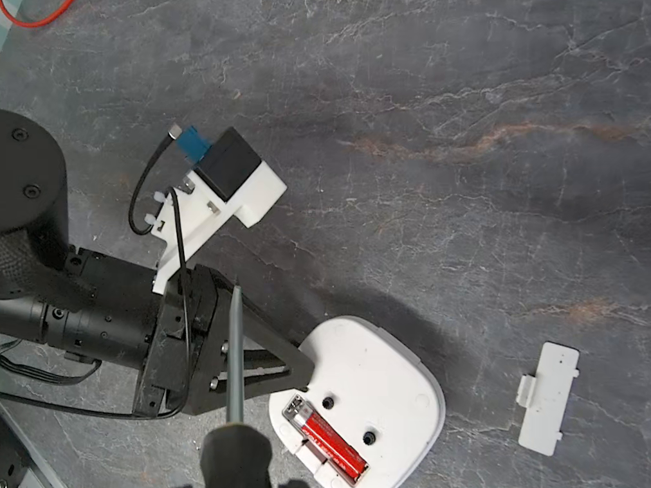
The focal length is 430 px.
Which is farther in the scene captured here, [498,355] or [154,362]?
[498,355]

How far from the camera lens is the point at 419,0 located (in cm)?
35.6

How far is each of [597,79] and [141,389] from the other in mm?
321

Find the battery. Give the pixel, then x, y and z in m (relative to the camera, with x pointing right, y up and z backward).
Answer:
(333, 447), at (0.003, -0.117, -0.265)

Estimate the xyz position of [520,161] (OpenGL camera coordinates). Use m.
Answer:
(0.118, 0.047, -0.313)

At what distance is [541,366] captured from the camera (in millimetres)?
282

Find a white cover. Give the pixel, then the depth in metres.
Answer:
(548,397), 0.278 metres

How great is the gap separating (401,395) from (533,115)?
188 mm

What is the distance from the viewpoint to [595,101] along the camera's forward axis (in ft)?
1.018

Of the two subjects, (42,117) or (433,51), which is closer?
(433,51)

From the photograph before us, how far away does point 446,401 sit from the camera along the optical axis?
0.955ft

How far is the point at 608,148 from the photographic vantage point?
30.2 centimetres

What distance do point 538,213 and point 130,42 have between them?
0.405 meters

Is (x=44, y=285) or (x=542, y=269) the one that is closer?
(x=44, y=285)

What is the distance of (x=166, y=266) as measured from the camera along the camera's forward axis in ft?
0.756

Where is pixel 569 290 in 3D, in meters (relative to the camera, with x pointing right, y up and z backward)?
(0.138, -0.028, -0.290)

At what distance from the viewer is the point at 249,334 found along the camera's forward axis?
246 millimetres

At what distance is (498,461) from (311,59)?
0.301m

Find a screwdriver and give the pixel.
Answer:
[233,456]

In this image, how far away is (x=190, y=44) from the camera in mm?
413
